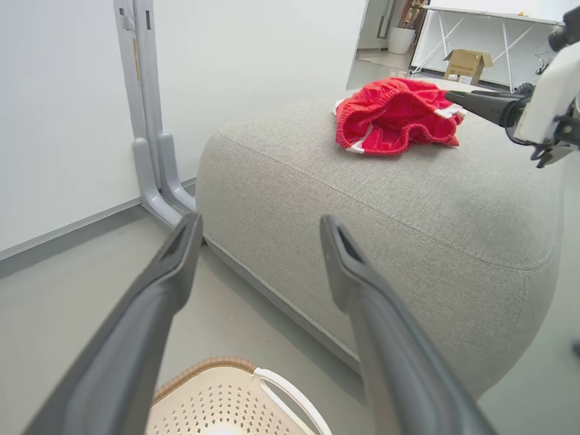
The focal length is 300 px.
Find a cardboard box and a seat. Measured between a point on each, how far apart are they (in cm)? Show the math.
Cardboard box: at (467, 63), depth ≈ 261.0 cm
Seat: at (408, 199), depth ≈ 35.8 cm
Offset in the image plane ≈ 218.8 cm
Depth offset = 261.0 − 35.8 = 225.2 cm
Distance = √(offset in the image plane² + depth offset²) = √(218.8² + 225.2²) = 314.0 cm
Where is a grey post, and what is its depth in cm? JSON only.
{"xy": [146, 108], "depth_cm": 68.6}
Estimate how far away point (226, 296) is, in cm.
62.8
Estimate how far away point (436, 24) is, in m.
3.291
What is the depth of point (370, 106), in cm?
41.8
